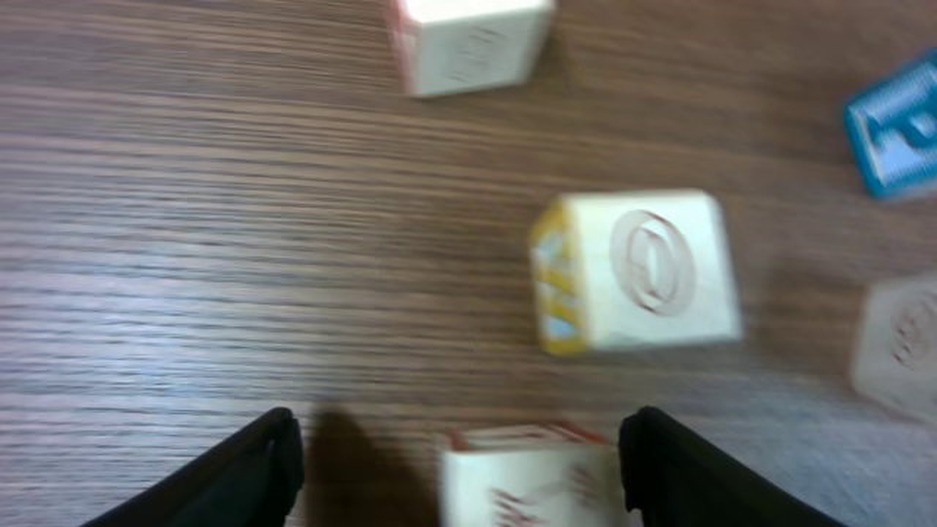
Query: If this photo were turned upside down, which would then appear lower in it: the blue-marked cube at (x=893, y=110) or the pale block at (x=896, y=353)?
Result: the blue-marked cube
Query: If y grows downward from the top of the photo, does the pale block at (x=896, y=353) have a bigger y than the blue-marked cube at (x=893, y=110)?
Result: yes
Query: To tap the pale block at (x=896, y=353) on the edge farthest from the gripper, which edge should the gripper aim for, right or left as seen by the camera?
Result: right
